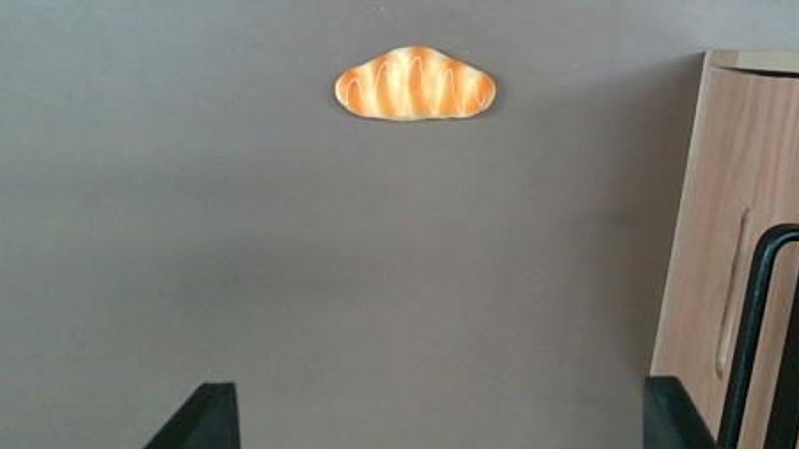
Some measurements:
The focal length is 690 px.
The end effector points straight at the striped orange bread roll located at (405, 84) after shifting 0.054 m left and 0.028 m up.
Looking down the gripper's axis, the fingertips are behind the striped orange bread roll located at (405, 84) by 0.422 m.
